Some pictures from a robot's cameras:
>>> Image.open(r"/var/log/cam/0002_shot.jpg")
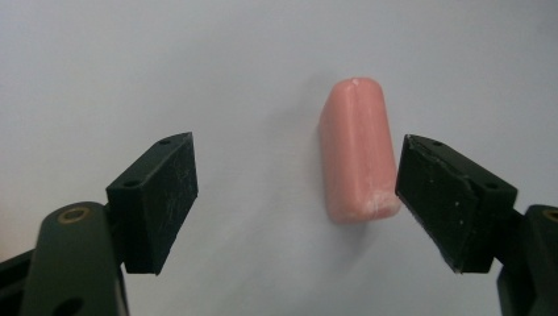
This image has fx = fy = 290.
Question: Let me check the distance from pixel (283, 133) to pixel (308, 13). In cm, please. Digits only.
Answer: 10.4

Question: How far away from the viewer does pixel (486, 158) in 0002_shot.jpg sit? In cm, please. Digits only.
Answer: 20.1

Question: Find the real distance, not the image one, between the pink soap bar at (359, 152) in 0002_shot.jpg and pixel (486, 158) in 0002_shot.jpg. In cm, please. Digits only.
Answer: 12.0

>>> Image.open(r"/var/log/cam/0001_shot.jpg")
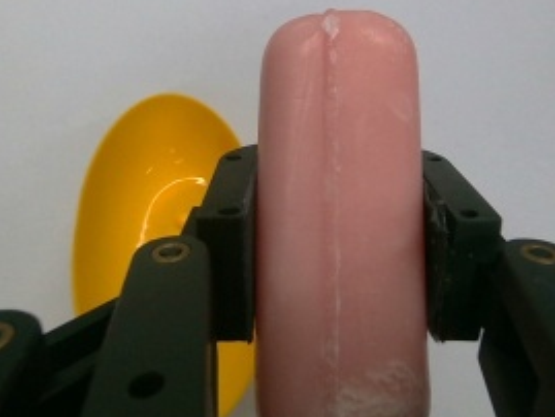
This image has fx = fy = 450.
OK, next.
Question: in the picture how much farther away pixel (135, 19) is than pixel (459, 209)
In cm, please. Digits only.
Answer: 18.3

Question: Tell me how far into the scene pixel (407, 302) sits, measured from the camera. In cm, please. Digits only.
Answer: 7.9

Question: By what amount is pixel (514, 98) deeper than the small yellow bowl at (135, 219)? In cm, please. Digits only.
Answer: 5.0

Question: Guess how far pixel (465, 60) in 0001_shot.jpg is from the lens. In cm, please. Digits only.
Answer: 25.5

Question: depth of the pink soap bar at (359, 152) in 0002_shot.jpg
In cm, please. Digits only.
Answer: 14.5

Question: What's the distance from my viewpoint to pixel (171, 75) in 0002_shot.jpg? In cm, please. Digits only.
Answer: 21.1

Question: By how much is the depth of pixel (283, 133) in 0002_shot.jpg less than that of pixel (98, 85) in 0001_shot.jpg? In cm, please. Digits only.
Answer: 5.0

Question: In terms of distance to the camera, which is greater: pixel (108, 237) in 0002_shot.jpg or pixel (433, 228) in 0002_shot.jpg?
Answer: pixel (433, 228) in 0002_shot.jpg

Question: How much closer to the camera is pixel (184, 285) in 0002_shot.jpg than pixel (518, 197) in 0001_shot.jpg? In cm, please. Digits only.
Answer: 5.8

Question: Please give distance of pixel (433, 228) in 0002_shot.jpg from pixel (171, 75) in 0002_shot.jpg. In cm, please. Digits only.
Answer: 19.6

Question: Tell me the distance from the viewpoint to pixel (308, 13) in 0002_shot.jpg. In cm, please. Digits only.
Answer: 22.8

